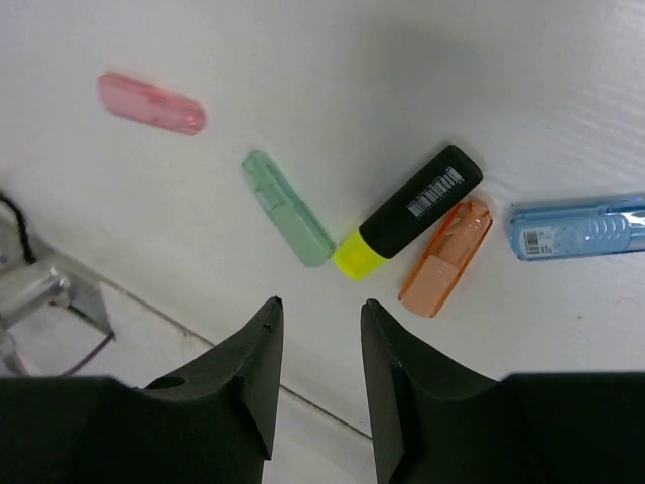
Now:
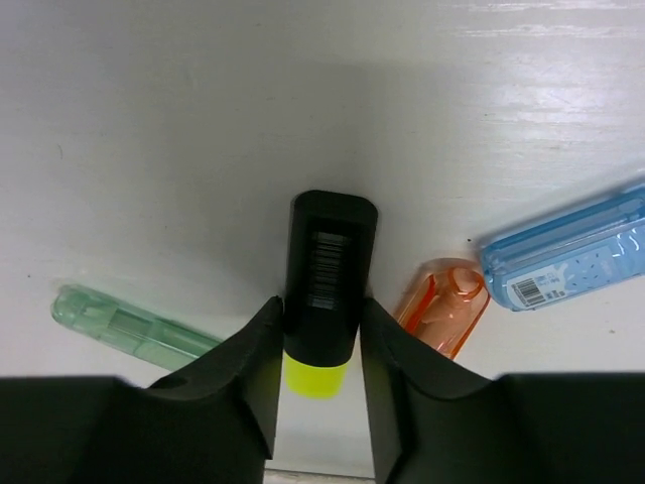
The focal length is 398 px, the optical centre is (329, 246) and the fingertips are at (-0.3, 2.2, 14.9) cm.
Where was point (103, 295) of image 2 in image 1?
[272, 167]
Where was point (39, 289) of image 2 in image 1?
[241, 149]
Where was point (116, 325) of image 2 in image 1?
[271, 187]
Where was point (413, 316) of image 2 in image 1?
[442, 228]
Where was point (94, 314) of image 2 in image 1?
[261, 175]
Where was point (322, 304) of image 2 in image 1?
[414, 210]
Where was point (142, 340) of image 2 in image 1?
[283, 202]
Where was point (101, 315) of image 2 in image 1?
[265, 177]
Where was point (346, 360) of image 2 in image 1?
[391, 256]
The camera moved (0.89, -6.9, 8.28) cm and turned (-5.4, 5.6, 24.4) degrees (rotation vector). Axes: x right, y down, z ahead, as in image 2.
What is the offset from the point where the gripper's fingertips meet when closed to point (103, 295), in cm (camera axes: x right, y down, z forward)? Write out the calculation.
Match in image 1: (272, 167)
Lens distortion: small
Corrected for the turn = (272, 167) rotated by (5.4, -5.6, -24.4) degrees = (194, 167)
Shift in y = 167 - 295 = -128 px
Pixels from centre = 167 - 246 = -79 px
Depth = (focal length · move down - pixels from centre · move ahead) / shift = (398 · (-6.9) - (-79) · 8.28) / (-128) = (-2746.2 - (-654.12)) / (-128) = -2092.08 / (-128) = 16.3 cm
Right of the camera = (x - centre x) · depth / focal length = (103 - 329) · 16.3 / 398 = -9.3 cm
Down from the camera = (y - centre y) · depth / focal length = (295 - 246) · 16.3 / 398 = 2.0 cm
Offset = (right, down, depth) - fingertips = (-9.3, 2.0, 16.3) - (-0.3, 2.2, 14.9) = (-9.0, -0.2, 1.4) cm
If I closed now, would that point be between the fingertips? no
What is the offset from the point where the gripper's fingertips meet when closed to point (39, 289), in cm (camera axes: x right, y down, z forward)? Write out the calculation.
Match in image 1: (241, 149)
Lens distortion: small
Corrected for the turn = (241, 149) rotated by (5.4, -5.6, -24.4) degrees = (155, 162)
Shift in y = 162 - 289 = -127 px
Pixels from centre = 162 - 246 = -84 px
Depth = (focal length · move down - pixels from centre · move ahead) / shift = (398 · (-6.9) - (-84) · 8.28) / (-127) = (-2746.2 - (-695.52)) / (-127) = -2050.68 / (-127) = 16.1 cm
Right of the camera ≈ -11.9 cm
Down from the camera ≈ 1.8 cm
Offset = (right, down, depth) - fingertips = (-11.9, 1.8, 16.1) - (-0.3, 2.2, 14.9) = (-11.6, -0.4, 1.2) cm
If I closed now, would that point be between the fingertips? no
